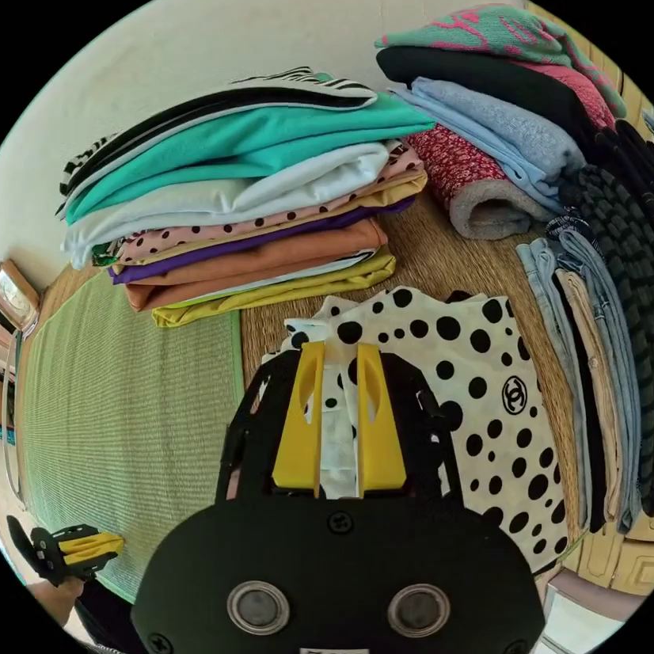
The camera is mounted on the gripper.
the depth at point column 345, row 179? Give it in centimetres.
~12.9 centimetres
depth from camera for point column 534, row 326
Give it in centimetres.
~19.2 centimetres
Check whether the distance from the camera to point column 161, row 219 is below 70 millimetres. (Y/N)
N
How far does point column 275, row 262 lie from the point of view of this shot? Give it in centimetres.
~18.2 centimetres
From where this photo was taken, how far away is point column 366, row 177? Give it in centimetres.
~12.5 centimetres
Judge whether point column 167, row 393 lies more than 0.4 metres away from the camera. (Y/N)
N
